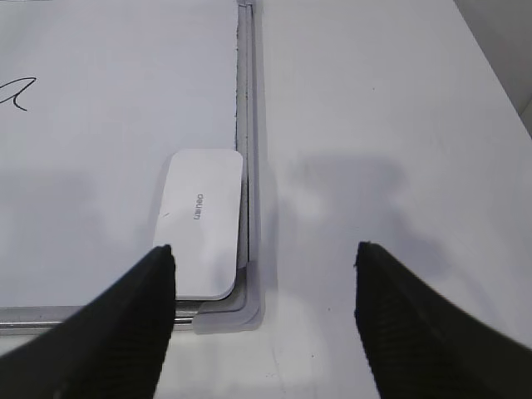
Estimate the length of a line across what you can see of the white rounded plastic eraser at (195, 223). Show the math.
True size ~ 6.2 cm
Edge pixels: (157, 221), (238, 226)
Size in the image = sqrt((238 - 157)**2 + (226 - 221)**2) = 81 px
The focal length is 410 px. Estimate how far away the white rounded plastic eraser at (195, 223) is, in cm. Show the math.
Depth = focal length * true size / size in the image = 410 * 6.2 / 81 = 31.4 cm
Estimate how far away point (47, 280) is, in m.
0.319
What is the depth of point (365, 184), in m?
0.388
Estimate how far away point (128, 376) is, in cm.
8.3
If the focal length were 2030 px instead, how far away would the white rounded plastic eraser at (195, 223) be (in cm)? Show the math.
Depth = focal length * true size / size in the image = 2030 * 6.2 / 81 = 155.4 cm
